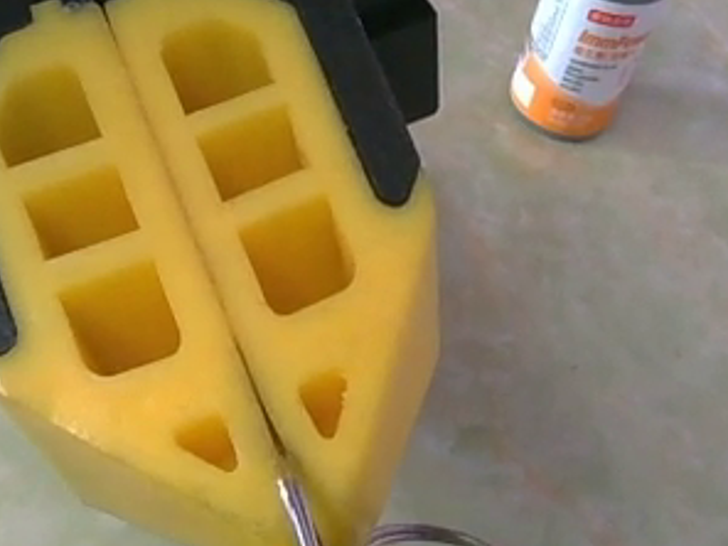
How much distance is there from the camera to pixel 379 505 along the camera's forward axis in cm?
10.4

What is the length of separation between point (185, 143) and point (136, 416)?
1.15 inches

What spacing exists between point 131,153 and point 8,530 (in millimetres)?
248

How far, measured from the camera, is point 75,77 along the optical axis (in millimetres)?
104

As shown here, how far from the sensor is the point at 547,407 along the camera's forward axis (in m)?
0.375

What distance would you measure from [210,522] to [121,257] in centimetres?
2.8

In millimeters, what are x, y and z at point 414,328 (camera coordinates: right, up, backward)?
(5, -6, -103)

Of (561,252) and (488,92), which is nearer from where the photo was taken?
(561,252)

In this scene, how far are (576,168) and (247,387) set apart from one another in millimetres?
390

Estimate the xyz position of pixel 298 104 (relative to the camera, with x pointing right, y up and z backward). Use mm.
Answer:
(-7, 18, -103)

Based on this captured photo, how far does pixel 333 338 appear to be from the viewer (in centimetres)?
9.8

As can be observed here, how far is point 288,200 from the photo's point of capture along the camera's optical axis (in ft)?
0.330

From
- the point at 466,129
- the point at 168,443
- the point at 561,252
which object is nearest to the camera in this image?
the point at 168,443

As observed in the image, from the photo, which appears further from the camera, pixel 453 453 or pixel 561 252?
pixel 561 252

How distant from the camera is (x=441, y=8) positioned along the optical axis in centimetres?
53.1

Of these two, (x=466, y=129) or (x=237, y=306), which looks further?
(x=466, y=129)

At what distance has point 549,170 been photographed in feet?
1.508

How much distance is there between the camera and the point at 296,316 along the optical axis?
9.8 cm

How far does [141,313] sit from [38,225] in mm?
15

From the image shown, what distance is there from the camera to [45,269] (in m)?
0.097

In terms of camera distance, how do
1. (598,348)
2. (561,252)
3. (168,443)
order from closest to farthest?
(168,443)
(598,348)
(561,252)

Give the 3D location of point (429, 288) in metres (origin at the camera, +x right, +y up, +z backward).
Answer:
(0.007, -0.002, -0.105)

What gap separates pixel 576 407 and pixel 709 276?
103 mm
